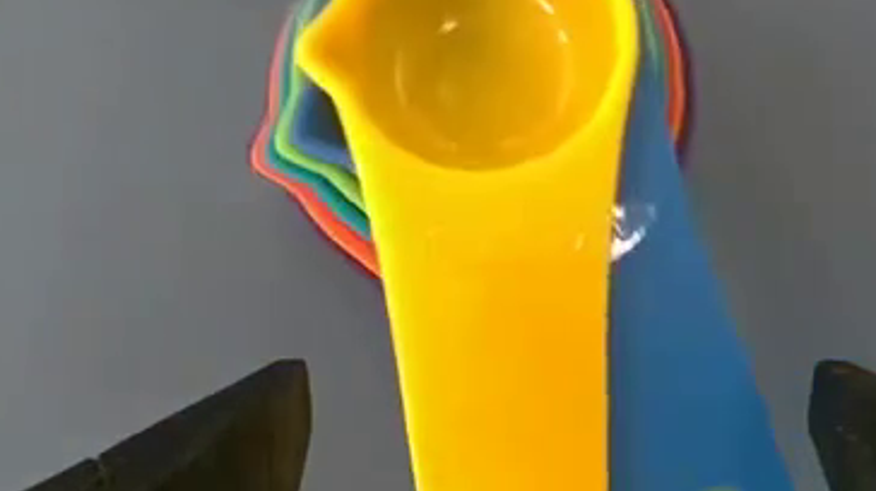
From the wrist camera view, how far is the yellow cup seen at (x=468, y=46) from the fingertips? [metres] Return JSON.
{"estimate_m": 0.063}
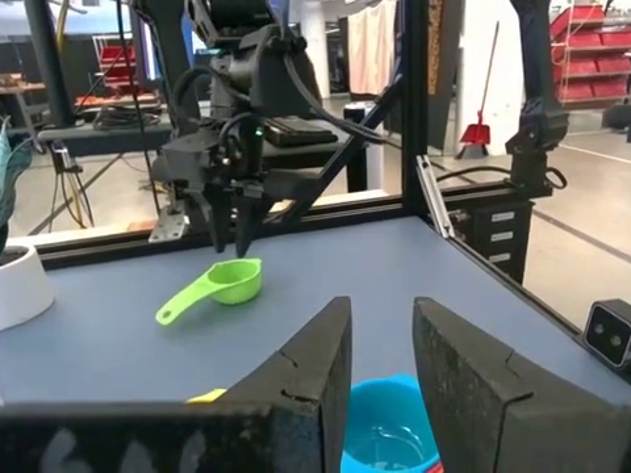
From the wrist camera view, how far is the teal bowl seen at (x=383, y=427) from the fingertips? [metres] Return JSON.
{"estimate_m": 0.199}
